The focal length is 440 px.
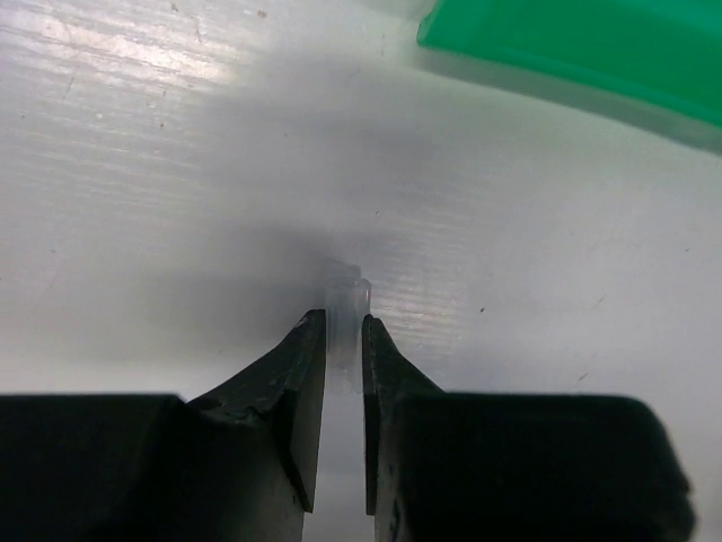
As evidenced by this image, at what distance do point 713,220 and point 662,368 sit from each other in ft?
0.222

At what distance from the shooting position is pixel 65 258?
12.9 centimetres

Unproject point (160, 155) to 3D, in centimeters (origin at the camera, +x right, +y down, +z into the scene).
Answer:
(-5.7, -3.4, 12.5)

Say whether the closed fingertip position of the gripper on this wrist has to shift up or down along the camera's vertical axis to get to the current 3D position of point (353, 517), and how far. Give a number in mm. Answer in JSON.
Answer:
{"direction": "down", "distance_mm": 88}

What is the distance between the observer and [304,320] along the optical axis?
0.135 metres

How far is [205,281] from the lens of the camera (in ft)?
0.460

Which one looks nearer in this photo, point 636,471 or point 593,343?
point 636,471

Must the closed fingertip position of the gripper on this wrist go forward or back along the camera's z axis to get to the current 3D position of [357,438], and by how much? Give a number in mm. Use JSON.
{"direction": "forward", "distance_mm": 25}

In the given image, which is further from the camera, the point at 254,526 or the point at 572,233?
the point at 572,233

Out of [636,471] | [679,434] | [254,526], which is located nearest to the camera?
[636,471]

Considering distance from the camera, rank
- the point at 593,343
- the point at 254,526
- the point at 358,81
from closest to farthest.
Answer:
the point at 254,526 → the point at 358,81 → the point at 593,343

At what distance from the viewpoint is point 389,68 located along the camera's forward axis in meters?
0.130

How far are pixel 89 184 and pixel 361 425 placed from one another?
124mm

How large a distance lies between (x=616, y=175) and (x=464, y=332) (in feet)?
0.259

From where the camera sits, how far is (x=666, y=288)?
0.181 meters

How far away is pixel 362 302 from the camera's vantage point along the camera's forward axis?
0.152 m

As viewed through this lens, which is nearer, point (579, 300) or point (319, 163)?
point (319, 163)

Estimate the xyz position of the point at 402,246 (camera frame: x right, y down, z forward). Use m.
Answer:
(0.014, -0.010, 0.150)

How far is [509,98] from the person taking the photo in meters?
0.141

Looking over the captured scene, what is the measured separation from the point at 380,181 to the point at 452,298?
51 mm

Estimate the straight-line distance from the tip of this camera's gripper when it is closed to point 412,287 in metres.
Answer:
0.028

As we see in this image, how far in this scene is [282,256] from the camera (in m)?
0.143

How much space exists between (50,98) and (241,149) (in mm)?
50

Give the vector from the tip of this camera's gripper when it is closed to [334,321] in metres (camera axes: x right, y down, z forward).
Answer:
(-0.003, -0.001, 0.003)

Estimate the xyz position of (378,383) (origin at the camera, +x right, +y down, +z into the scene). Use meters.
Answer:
(0.003, 0.021, 0.086)

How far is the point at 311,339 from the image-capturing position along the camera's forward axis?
4.56 inches
